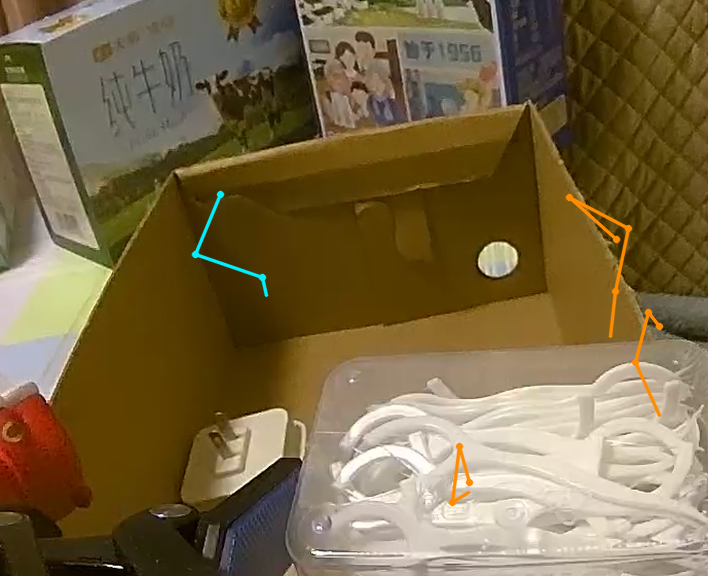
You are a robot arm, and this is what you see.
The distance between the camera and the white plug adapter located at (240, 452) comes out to 36 centimeters.
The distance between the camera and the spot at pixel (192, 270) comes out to 44 centimeters.
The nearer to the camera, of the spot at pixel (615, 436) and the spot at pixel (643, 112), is the spot at pixel (615, 436).
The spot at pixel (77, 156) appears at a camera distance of 57 centimeters.
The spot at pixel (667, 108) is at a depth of 66 centimeters.
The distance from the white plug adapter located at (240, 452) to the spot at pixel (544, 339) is 18 centimeters.
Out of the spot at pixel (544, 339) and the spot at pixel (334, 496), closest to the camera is the spot at pixel (334, 496).
